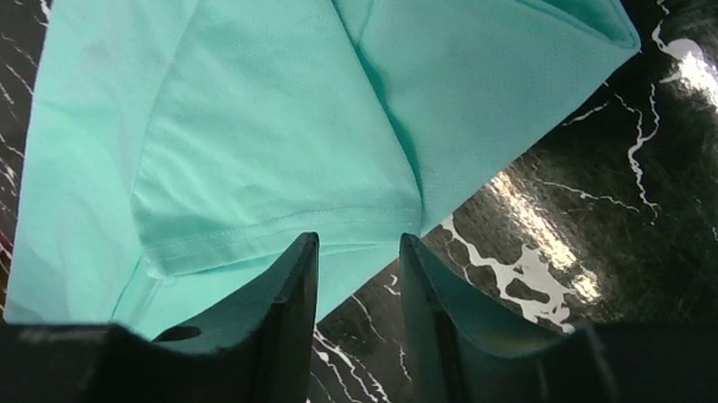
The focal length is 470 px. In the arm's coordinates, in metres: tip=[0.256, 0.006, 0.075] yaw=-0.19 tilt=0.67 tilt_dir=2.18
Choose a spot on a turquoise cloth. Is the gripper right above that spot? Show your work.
Turquoise cloth: pixel (270, 66)
Going straight down, the gripper lands at: (424, 184)
Error right in the image: about -0.062 m
Error up in the image: about 0.044 m
Image right, in the arm's axes = (cos(yaw), sin(yaw)) = (cos(-0.19), sin(-0.19)) = (0.982, -0.189)
Image up, in the arm's axes = (-sin(yaw), cos(yaw)) = (0.189, 0.982)
Move = error right * image right + error up * image up = -0.062 * (0.982, -0.189) + 0.044 * (0.189, 0.982) = (-0.053, 0.055) m
Goal = tip + move = (0.256, 0.006) + (-0.053, 0.055) = (0.203, 0.061) m
Distance to move = sqrt((-0.053)^2 + 0.055^2) = 0.076 m
Lined up (within 0.02 m)? 0.076 >= 0.02, so no
